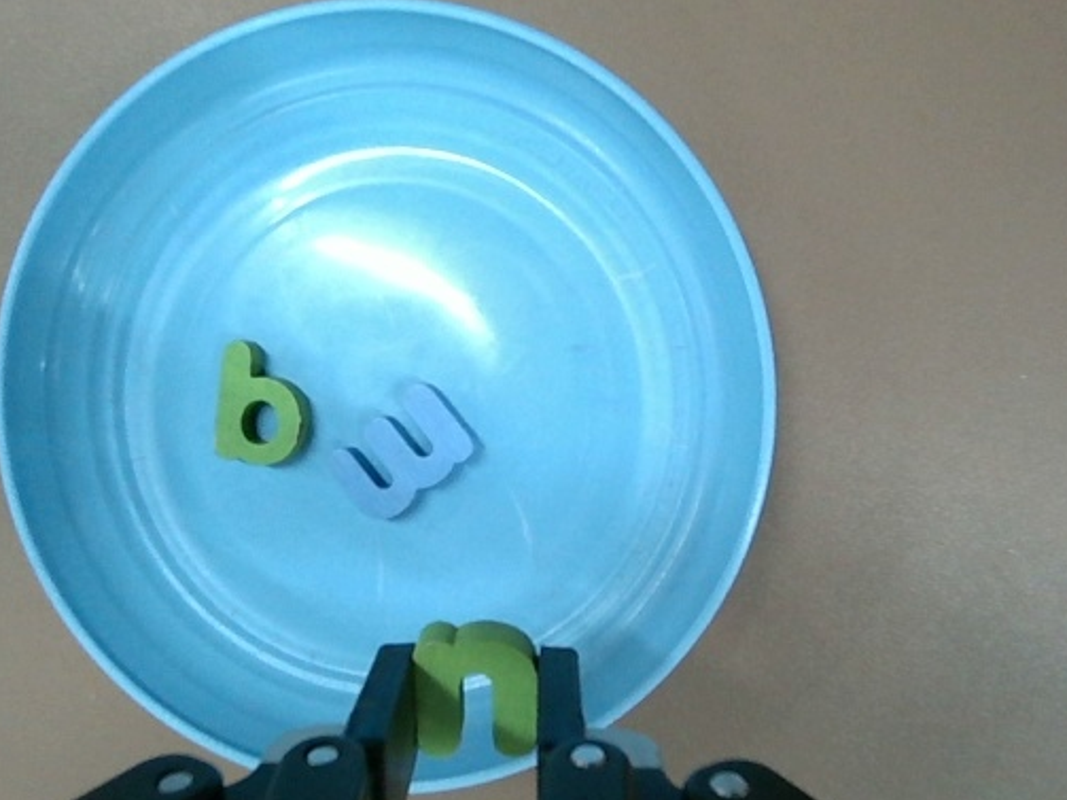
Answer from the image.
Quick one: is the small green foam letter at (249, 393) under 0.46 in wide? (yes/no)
No.
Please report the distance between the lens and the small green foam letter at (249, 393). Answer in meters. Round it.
0.22
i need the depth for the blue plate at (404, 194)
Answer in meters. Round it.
0.22
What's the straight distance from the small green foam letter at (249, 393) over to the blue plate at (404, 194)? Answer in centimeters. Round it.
7
